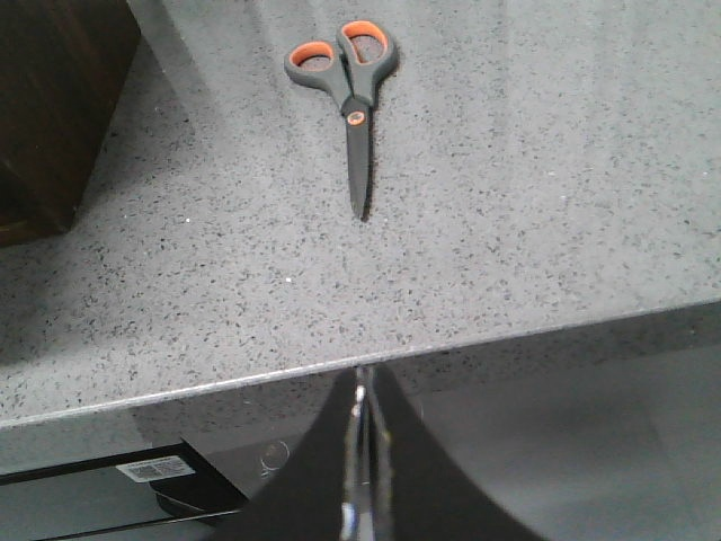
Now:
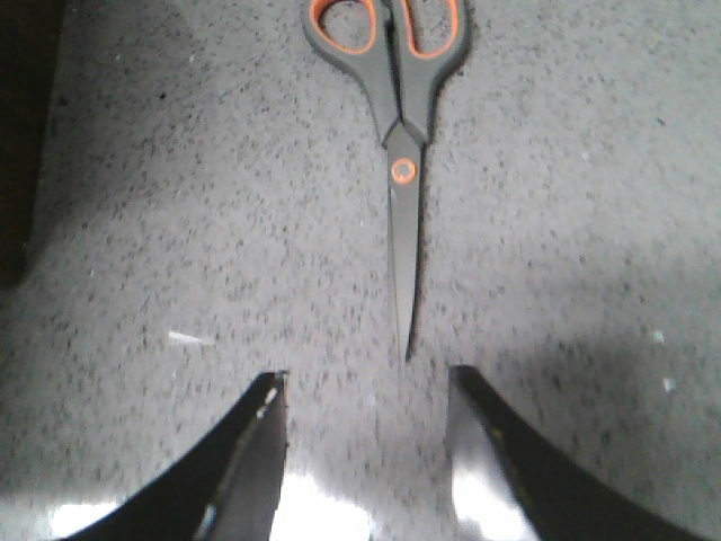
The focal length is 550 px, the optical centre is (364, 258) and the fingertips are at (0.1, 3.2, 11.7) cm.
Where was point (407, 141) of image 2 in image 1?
[358, 104]
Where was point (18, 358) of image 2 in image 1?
[59, 274]
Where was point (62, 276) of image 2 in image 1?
[101, 222]
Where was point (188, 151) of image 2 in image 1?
[203, 143]
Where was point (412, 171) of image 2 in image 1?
[362, 117]
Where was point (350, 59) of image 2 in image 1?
[317, 73]
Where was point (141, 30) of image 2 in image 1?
[174, 93]
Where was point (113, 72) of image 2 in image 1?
[152, 115]
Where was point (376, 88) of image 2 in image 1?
[335, 82]
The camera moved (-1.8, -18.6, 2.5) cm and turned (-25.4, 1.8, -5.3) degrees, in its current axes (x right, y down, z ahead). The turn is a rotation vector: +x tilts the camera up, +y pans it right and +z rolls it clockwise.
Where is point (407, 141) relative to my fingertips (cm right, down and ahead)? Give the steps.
Match in image 1: (358, 104)
Lens distortion: small
Corrected for the turn = (358, 104) rotated by (25.4, -1.8, 5.3) degrees = (368, -221)
Shift in y = -221 - 141 = -362 px
Pixels from centre = -221 - 258 = -479 px
Depth = (focal length * move down - pixels from centre * move ahead) / shift = (550 * (-18.6) - (-479) * 2.5) / (-362) = (-10230 - (-1197.5)) / (-362) = -9032.5 / (-362) = 25.0 cm
Right of the camera = (x - centre x) * depth / focal length = (407 - 364) * 25.0 / 550 = 2.0 cm
Down from the camera = (y - centre y) * depth / focal length = (141 - 258) * 25.0 / 550 = -5.3 cm
Offset = (right, down, depth) - fingertips = (2.0, -5.3, 25.0) - (0.1, 3.2, 11.7) = (1.9, -8.5, 13.3) cm
Between the fingers? no
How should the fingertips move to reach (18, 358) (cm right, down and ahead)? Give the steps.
Match in image 1: (59, 274)
Lens distortion: small
Corrected for the turn = (59, 274) rotated by (25.4, -1.8, 5.3) degrees = (14, -20)
Shift in y = -20 - 358 = -378 px
Pixels from centre = -20 - 258 = -278 px
Depth = (focal length * move down - pixels from centre * move ahead) / shift = (550 * (-18.6) - (-278) * 2.5) / (-378) = (-10230 - (-695)) / (-378) = -9535 / (-378) = 25.2 cm
Right of the camera ~ -15.7 cm
Down from the camera ~ 4.5 cm
Offset = (right, down, depth) - fingertips = (-15.7, 4.5, 25.2) - (0.1, 3.2, 11.7) = (-15.8, 1.3, 13.5) cm
Between the fingers? no
